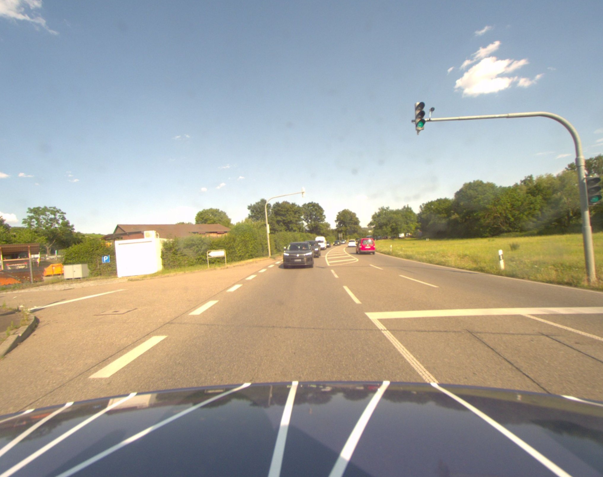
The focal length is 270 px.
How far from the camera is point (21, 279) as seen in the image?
2064cm

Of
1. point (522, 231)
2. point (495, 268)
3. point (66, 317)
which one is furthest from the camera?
point (522, 231)

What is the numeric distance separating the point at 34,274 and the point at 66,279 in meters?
3.65

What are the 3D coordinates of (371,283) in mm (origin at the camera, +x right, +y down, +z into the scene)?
(2663, 1753, 10366)

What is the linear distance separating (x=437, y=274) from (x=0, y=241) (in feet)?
201

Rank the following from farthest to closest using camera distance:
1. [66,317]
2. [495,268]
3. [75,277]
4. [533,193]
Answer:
[533,193] → [75,277] → [495,268] → [66,317]

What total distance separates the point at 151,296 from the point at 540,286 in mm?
13773

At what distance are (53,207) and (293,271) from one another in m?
68.6

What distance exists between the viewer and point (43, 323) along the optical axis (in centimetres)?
682

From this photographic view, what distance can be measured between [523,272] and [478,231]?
7962cm

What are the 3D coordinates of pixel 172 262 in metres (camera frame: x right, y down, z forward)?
(-10.76, 2.04, 22.17)

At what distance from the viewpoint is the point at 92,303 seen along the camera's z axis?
9.51 m

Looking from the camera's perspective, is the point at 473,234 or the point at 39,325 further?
the point at 473,234

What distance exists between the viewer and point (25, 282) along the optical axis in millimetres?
18102

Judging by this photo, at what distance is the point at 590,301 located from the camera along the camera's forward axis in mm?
6853

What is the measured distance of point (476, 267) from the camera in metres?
14.6

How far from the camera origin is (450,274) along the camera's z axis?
12634 mm

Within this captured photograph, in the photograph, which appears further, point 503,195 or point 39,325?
point 503,195

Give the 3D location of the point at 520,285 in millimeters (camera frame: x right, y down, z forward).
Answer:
(7567, 1632, 9490)

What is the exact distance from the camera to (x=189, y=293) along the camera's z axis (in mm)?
10008

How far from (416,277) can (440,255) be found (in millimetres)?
8959

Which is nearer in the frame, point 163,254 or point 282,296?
point 282,296

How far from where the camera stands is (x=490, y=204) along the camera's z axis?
2736 inches
